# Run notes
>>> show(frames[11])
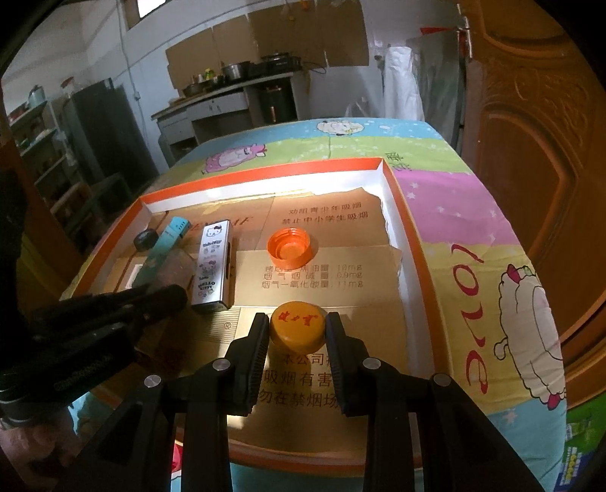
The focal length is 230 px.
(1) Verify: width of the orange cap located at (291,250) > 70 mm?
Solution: No.
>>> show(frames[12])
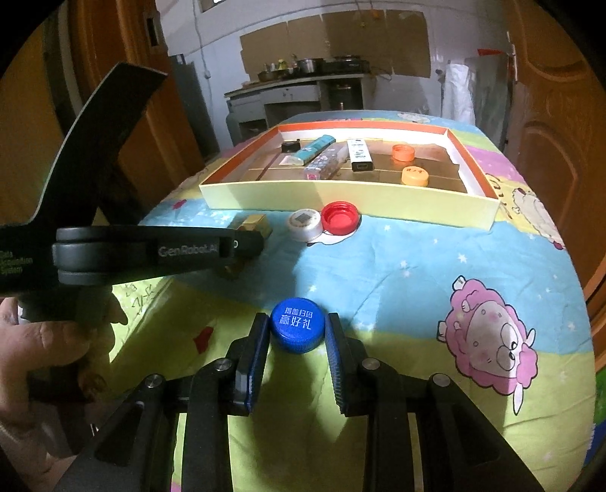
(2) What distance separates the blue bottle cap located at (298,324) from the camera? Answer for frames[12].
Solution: 115 mm.
